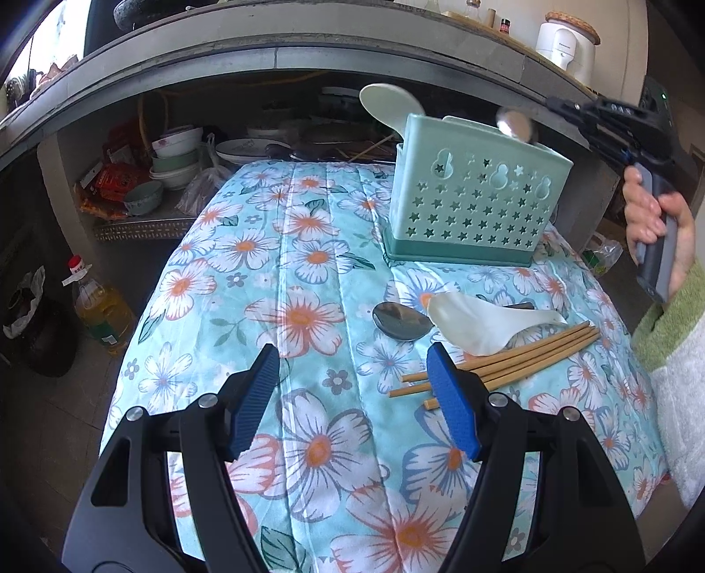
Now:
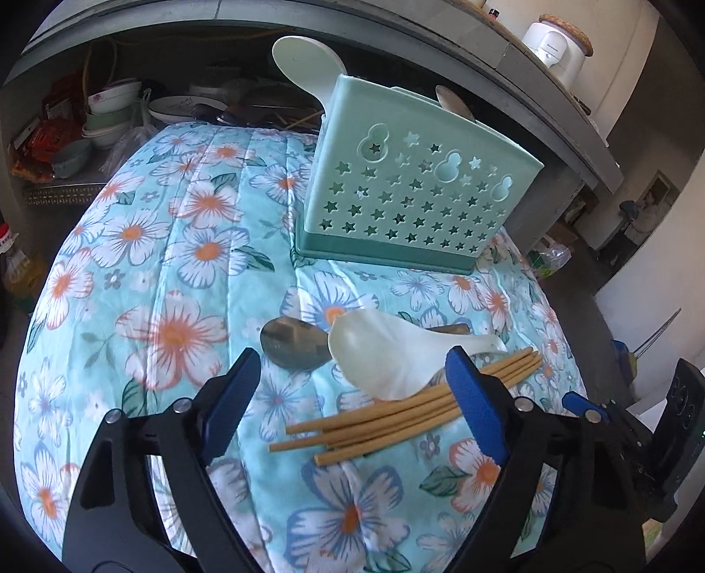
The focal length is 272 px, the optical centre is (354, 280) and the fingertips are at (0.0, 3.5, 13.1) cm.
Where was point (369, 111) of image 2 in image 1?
[436, 140]
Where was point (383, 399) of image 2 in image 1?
[473, 355]
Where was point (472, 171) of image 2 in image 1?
[517, 177]
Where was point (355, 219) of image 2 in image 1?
[433, 226]
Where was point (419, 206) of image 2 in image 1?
[481, 210]
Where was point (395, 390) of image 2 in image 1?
[482, 349]
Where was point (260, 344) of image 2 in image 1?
[373, 321]
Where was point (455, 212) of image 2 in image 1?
[510, 213]
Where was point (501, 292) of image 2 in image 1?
[557, 279]
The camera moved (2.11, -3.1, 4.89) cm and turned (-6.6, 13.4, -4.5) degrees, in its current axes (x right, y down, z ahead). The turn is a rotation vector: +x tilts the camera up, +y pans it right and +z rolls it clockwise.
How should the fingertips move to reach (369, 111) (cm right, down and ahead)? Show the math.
Same point in image 1: (436, 140)
Lens distortion: too large to triangulate
Estimated depth ≈ 13.8 cm
Right of the camera ≈ 0.9 cm
Down from the camera ≈ -10.0 cm
From the fingertips = (right, down, depth) − fingertips = (0.9, -10.0, 13.8) − (0.0, 3.5, 13.1) = (0.9, -13.5, 0.7) cm
Would closing now pinch that exact spot? no
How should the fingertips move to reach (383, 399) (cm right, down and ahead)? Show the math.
Same point in image 1: (473, 355)
Lens distortion: small
Corrected for the turn = (473, 355) rotated by (6.6, -13.4, 4.5) degrees = (397, 324)
Disparity in y = 324 − 399 = -75 px
Pixels from centre = 324 − 280 = 44 px
Depth = (focal length × move down − pixels from centre × move ahead) / disparity = (272 × (-3.1) − 44 × 4.89) / (-75) = (-843.2 − 215.16) / (-75) = -1058.36 / (-75) = 14.1 cm
Right of the camera ≈ 1.6 cm
Down from the camera ≈ 6.7 cm
From the fingertips = (right, down, depth) − fingertips = (1.6, 6.7, 14.1) − (0.0, 3.5, 13.1) = (1.6, 3.2, 1.0) cm
Would closing now pinch that exact spot? no
